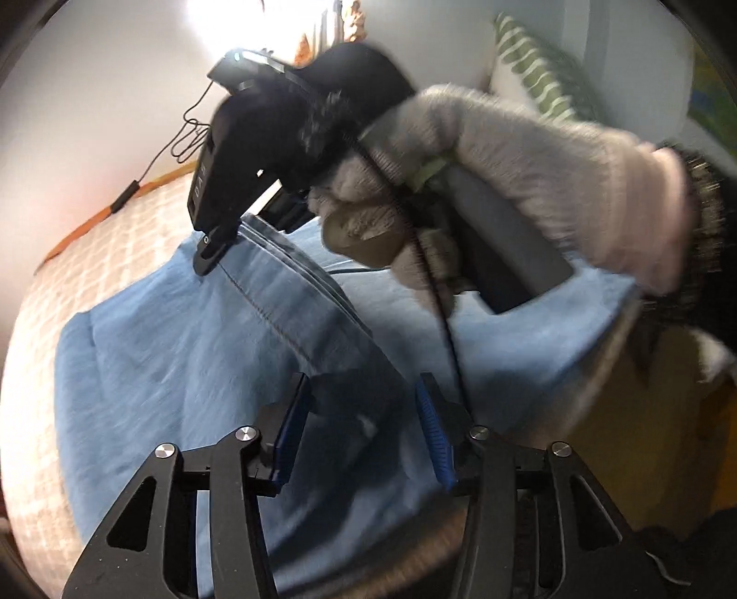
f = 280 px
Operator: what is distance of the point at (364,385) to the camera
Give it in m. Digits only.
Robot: 0.128
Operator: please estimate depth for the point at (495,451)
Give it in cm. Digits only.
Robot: 6.6
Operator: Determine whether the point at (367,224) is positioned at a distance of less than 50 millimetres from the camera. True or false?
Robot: False.
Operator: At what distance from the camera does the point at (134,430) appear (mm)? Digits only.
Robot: 127
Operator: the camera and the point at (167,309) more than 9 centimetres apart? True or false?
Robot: True.
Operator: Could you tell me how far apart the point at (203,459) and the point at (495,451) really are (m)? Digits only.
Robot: 0.086
